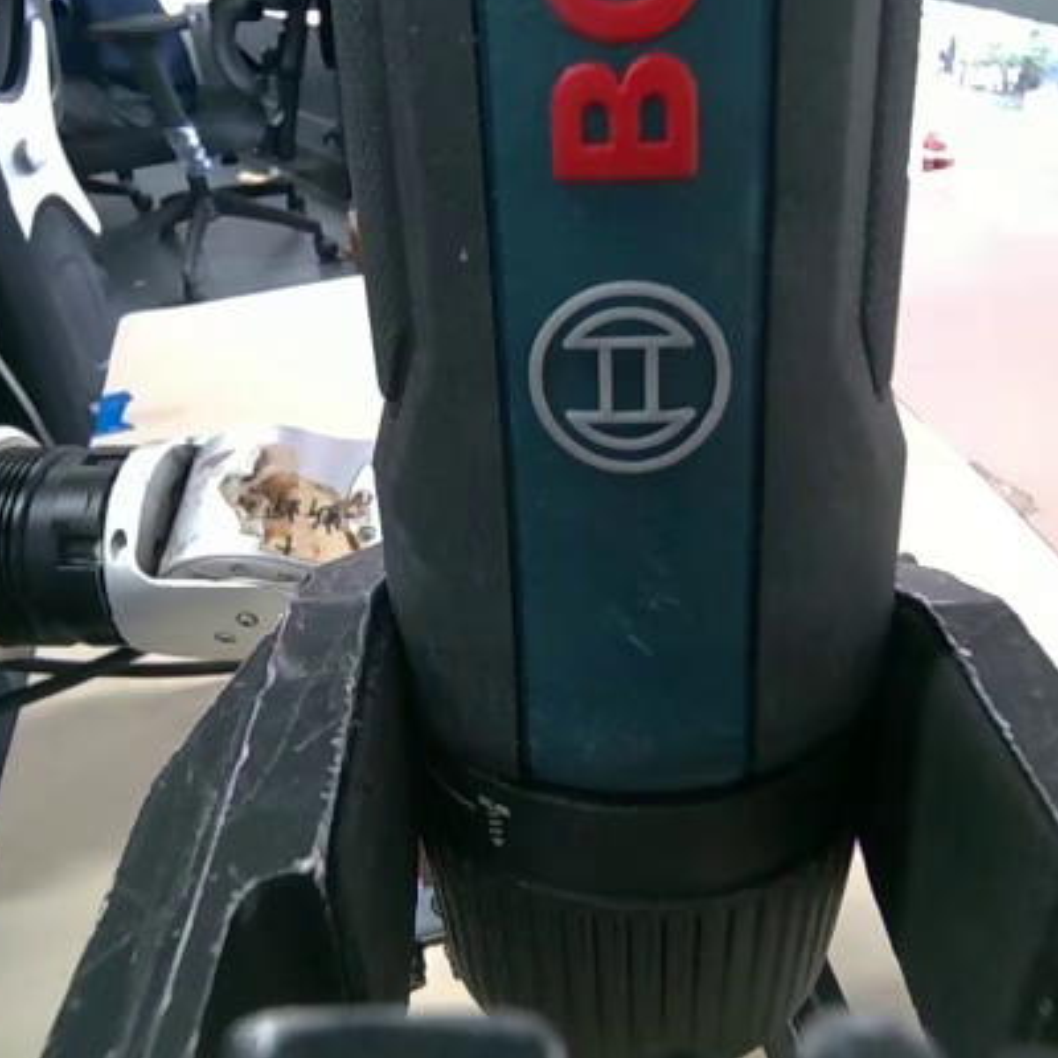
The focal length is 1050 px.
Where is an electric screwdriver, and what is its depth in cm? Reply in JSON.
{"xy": [633, 43], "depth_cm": 5.7}
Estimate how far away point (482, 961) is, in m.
0.085
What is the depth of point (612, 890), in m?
0.074
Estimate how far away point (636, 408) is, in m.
0.062
